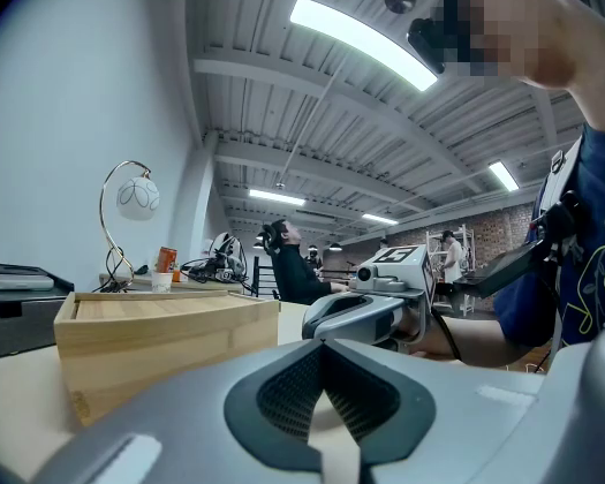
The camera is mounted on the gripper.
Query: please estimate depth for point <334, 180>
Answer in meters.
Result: Approximately 3.52 m.
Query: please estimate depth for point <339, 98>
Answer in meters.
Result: Approximately 1.75 m.
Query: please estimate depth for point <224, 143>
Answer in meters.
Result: Approximately 2.99 m.
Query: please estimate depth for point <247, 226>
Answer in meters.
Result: Approximately 5.12 m.
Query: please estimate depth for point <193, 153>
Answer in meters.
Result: Approximately 2.47 m.
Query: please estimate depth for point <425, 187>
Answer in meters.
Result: Approximately 3.62 m.
